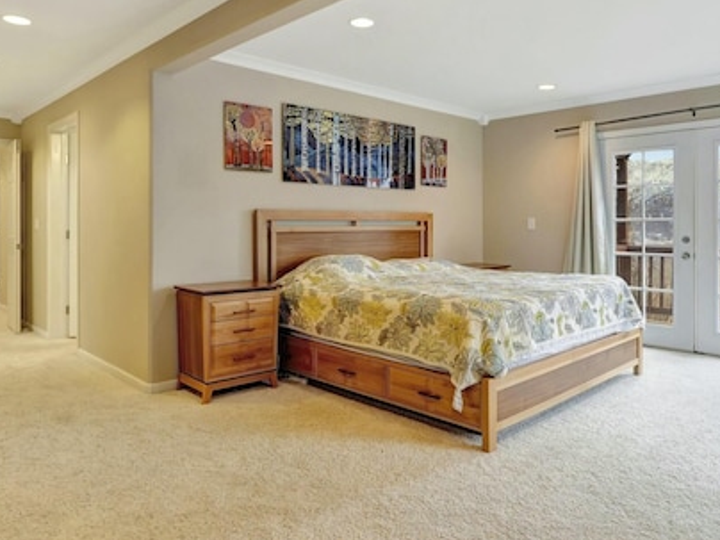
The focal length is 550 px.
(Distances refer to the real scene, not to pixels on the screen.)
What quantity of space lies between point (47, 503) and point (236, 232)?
2.31 meters

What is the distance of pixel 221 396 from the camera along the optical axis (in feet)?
12.7

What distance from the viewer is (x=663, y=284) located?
16.9ft

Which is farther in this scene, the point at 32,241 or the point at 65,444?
the point at 32,241

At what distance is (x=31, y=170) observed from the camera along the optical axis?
6.22 m

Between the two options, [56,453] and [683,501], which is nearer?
[683,501]

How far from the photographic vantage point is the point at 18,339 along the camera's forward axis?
5.86 metres

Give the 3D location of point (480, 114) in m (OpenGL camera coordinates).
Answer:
(1.42, 1.83, -6.31)

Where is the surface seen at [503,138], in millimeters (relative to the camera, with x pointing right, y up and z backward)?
(1681, 1545, -6260)

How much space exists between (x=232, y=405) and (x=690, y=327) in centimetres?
410

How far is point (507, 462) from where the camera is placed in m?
2.75

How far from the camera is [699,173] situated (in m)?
4.82

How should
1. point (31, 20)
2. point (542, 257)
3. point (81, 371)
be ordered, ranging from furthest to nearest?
point (542, 257) > point (81, 371) > point (31, 20)

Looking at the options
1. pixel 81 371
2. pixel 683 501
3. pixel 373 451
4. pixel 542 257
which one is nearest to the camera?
pixel 683 501

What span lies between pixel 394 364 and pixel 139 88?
2643 millimetres

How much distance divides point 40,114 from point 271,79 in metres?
3.06

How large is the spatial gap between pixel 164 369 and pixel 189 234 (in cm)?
97

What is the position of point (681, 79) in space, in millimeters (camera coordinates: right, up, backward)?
(2910, 1724, -4723)

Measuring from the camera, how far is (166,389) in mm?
4028

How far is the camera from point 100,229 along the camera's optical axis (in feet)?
15.0

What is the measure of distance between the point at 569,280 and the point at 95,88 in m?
4.15

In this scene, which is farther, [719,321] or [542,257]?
[542,257]

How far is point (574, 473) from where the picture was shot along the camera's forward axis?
2.62 m
